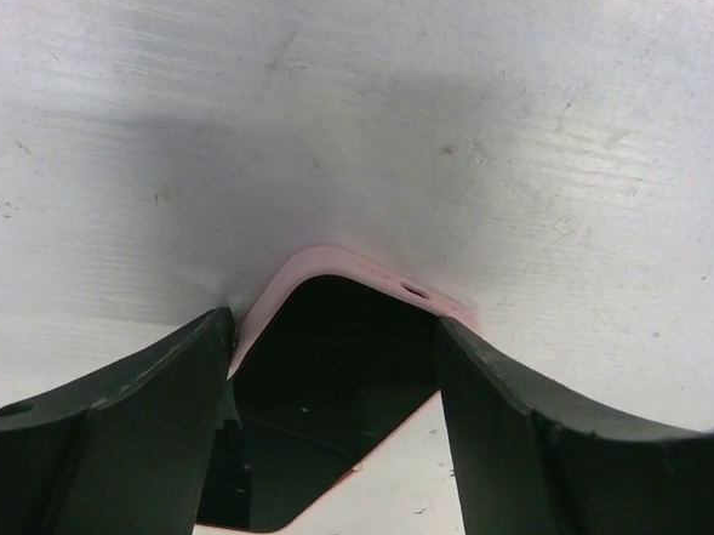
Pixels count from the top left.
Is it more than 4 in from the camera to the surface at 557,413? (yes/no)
no
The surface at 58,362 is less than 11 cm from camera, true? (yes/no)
no
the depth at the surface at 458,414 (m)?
0.12 m
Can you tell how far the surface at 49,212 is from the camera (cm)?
12 cm
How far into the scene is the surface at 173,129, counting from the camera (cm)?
11 cm
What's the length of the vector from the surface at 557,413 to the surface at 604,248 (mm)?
96 mm
